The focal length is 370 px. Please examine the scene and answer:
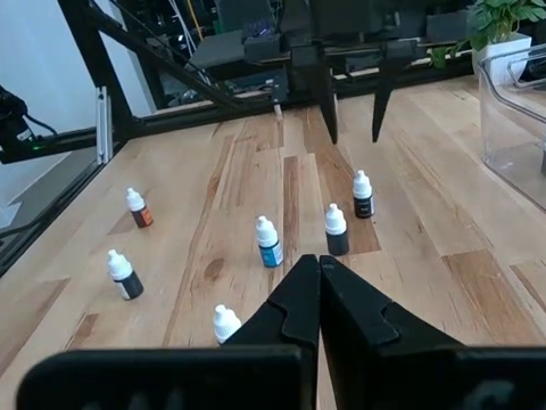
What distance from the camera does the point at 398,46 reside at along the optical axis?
0.297 metres

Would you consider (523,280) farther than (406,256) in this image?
No

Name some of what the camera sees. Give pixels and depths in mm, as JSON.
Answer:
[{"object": "small bottles", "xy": [336, 229], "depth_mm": 317}]

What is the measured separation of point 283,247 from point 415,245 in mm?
119

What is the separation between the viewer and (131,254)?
0.400 meters

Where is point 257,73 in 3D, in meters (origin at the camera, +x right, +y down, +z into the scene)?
(-0.040, -0.339, 0.964)

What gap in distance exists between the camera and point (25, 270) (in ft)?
1.361

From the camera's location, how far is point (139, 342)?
292 millimetres

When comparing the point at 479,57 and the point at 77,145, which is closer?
the point at 479,57

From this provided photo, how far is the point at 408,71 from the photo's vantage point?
2.322ft

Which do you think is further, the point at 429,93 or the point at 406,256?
the point at 429,93

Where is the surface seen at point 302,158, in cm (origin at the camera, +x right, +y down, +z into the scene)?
(4.0, -6.4, 51.6)

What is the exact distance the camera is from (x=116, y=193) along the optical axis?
54.9 cm

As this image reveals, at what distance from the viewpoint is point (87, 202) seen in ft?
1.776

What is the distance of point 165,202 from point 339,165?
0.231m

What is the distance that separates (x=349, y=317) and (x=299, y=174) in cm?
41.3

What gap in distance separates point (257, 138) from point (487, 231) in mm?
396

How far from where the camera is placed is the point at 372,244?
0.334m
